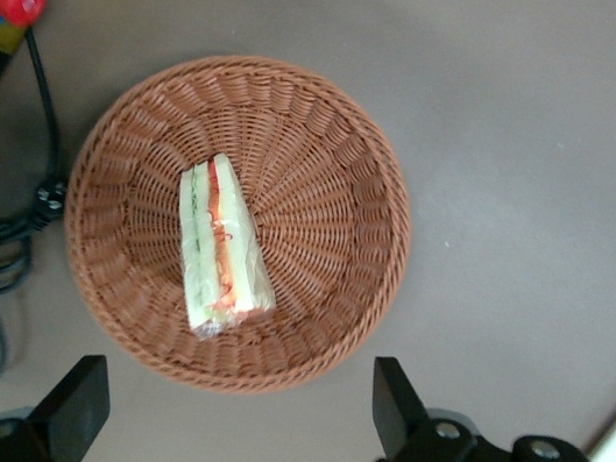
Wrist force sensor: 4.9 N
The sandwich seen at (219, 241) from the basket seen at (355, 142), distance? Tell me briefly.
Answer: ~14.3 cm
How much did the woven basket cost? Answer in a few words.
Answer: Can't tell from the photo.
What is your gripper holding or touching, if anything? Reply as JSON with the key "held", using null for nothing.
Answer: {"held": null}
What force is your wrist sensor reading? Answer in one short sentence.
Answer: The wrist force sensor reads 4.9 N.
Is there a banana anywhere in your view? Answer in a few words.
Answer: No, there isn't.
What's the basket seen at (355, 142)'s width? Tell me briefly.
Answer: About 29.2 cm across.
